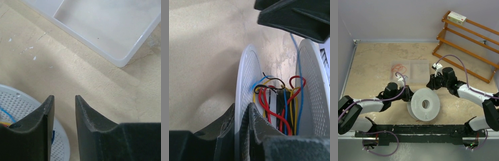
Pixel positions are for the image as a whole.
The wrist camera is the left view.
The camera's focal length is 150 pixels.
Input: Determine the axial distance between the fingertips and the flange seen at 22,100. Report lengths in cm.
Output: 1.1
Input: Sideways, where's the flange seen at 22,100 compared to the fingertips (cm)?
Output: 5.1 left
